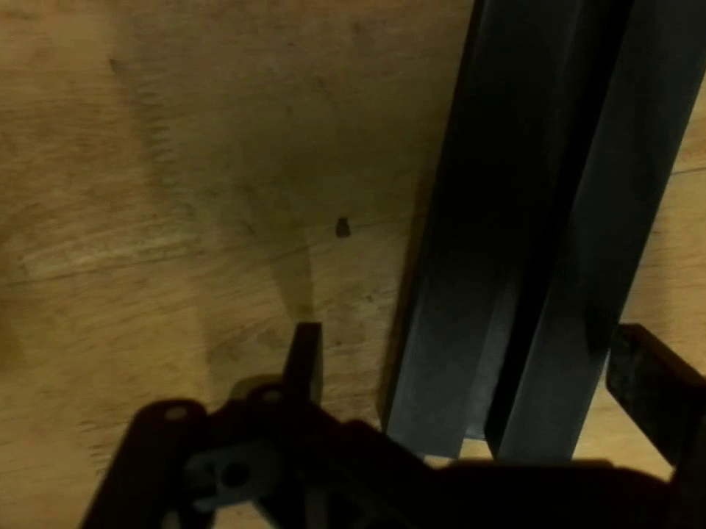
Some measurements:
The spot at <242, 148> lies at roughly 6.2 inches from the camera.
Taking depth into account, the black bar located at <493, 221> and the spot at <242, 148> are 3.0 inches apart.
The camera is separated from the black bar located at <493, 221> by 6.2 inches.
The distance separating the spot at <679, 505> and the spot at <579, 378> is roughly 3.9 inches.
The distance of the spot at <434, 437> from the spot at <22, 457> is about 5.5 inches.
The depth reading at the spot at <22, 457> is 7.4 inches.
